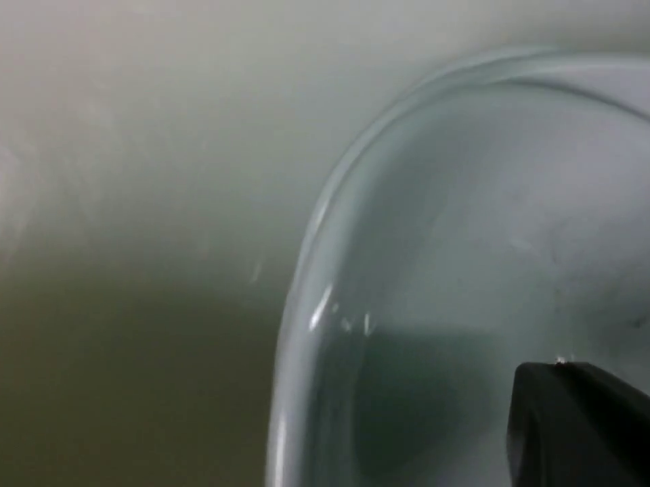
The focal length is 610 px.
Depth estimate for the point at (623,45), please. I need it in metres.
0.15 metres
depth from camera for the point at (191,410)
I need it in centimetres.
14 centimetres
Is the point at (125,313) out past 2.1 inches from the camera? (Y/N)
Y
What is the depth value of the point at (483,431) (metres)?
0.14 metres
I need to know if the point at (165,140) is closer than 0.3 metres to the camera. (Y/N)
Y
